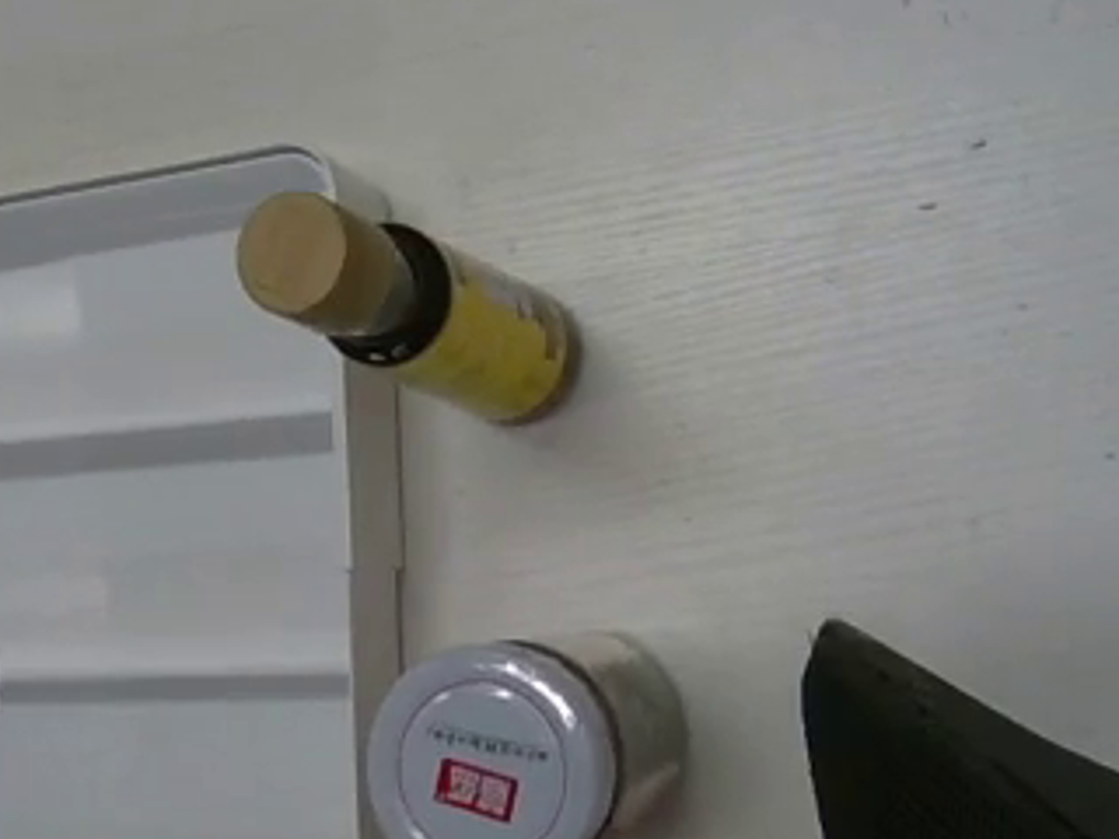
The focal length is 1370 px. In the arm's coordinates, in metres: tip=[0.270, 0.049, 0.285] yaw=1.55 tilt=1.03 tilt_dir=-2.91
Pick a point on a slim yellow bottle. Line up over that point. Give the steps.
Slim yellow bottle: pixel (407, 305)
Spot straight below the gripper: (787, 633)
Offset right in the image ≈ -0.069 m
Offset up in the image ≈ 0.077 m
Image right, in the arm's axes = (cos(yaw), sin(yaw)) = (cos(1.55), sin(1.55)) = (0.021, 1.000)
Image up, in the arm's axes = (-sin(yaw), cos(yaw)) = (-1.000, 0.021)
Move = offset right × image right + offset up × image up = -0.069 × (0.021, 1.000) + 0.077 × (-1.000, 0.021) = (-0.078, -0.067) m
New position = tip + move = (0.270, 0.049) + (-0.078, -0.067) = (0.192, -0.018) m
Length of the move = √((-0.078)² + (-0.067)²) = 0.103 m
Lined up before moving (within 0.02 m)? 0.103 ≥ 0.02, so no
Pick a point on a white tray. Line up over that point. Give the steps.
White tray: pixel (12, 410)
Spot straight below the gripper: (787, 633)
Offset right in the image ≈ -0.276 m
Offset up in the image ≈ 0.077 m
Image right, in the arm's axes = (cos(yaw), sin(yaw)) = (cos(1.55), sin(1.55)) = (0.021, 1.000)
Image up, in the arm's axes = (-sin(yaw), cos(yaw)) = (-1.000, 0.021)
Move = offset right × image right + offset up × image up = -0.276 × (0.021, 1.000) + 0.077 × (-1.000, 0.021) = (-0.083, -0.274) m
New position = tip + move = (0.270, 0.049) + (-0.083, -0.274) = (0.187, -0.225) m
Length of the move = √((-0.083)² + (-0.274)²) = 0.286 m
Lined up before moving (within 0.02 m)? 0.286 ≥ 0.02, so no
